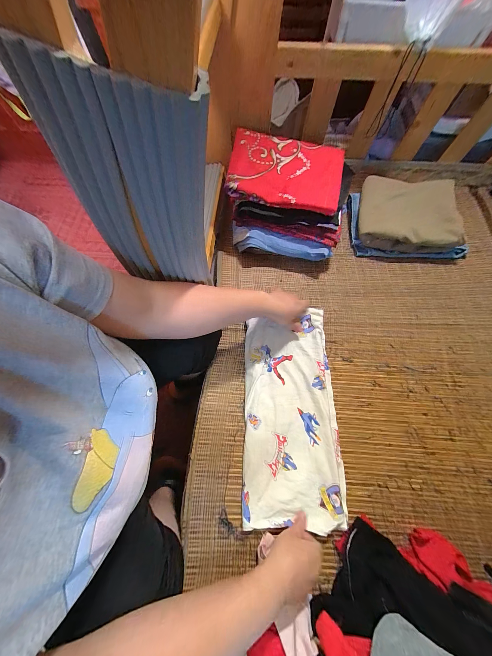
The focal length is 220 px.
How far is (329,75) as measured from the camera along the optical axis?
48.4 cm

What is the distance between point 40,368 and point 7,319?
0.044m

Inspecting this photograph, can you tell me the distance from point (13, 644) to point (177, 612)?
6.19 inches

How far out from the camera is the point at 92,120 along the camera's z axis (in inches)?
6.33

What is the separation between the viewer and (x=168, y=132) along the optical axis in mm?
166

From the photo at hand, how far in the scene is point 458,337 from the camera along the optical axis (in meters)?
0.499

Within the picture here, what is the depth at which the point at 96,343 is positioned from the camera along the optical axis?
22.3cm

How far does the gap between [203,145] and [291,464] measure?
19.32 inches

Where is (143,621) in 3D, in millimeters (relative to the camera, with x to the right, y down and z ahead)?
(-109, 311, 229)

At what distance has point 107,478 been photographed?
210 mm

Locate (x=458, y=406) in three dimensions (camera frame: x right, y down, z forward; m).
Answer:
(0.446, 0.165, 0.453)

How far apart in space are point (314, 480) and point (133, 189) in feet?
1.718

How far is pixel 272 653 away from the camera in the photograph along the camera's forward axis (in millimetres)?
291

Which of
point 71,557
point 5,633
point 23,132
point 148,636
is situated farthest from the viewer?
point 23,132

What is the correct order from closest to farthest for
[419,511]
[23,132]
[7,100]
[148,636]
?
1. [148,636]
2. [419,511]
3. [7,100]
4. [23,132]

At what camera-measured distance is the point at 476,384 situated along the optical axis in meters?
0.461

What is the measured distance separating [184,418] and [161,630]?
0.528m

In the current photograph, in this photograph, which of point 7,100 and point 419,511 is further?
point 7,100

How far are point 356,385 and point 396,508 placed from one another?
223 millimetres

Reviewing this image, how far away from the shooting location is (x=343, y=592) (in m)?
0.344

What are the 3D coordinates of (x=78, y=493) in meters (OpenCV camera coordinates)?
(-0.147, 0.145, 0.190)

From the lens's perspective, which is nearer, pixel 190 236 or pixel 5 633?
pixel 5 633
